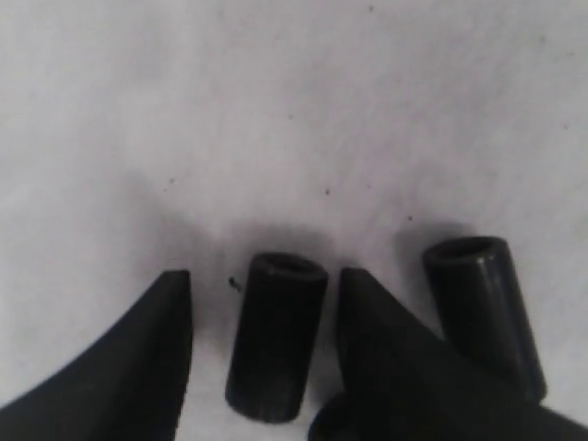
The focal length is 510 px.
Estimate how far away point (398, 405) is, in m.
0.077
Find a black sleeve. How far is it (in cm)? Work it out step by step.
Position in the image: (278, 336)
Endpoints: (260, 420), (292, 254)
Apparent size = √((292 − 260)² + (420 − 254)²) = 169 px
True size ≈ 3.5 cm
Depth = focal length × true size ÷ apparent size = 510 × 3.5 ÷ 169 = 10.6 cm
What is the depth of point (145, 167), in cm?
11.9
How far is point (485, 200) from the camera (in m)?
0.115
